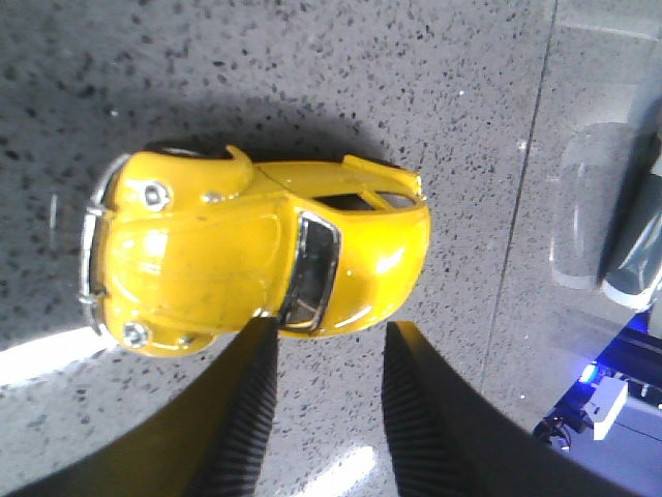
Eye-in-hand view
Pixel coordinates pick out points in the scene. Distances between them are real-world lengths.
spatial distance the point at column 316, row 25 to the point at column 522, row 426	43 centimeters
the point at column 293, row 148 vs the point at column 522, row 426 farther	The point at column 522, row 426
the point at column 65, row 196 camera range	10 centimeters
measured depth of the point at column 77, row 362	11 centimeters
viewer distance to the point at column 316, row 25	13 centimeters
distance between the point at column 329, row 381 and the point at column 293, row 148	9 centimeters
the point at column 329, row 381 depth value	18 centimeters
the point at column 483, row 475 camera depth	6 centimeters
